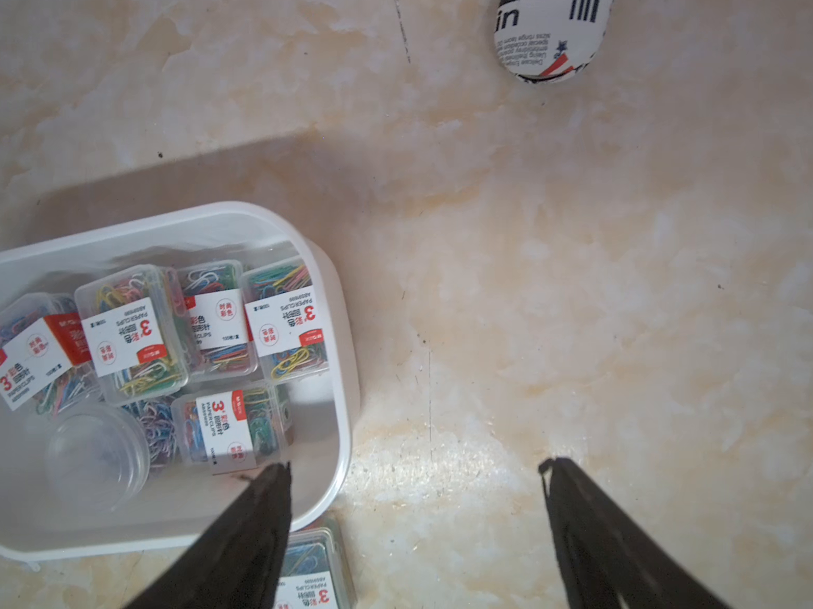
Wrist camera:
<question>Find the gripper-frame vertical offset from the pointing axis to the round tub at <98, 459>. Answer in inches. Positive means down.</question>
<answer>3.4</answer>
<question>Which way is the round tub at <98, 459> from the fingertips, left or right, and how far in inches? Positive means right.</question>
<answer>-7.4</answer>
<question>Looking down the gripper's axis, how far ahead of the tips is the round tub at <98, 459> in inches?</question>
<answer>3.1</answer>
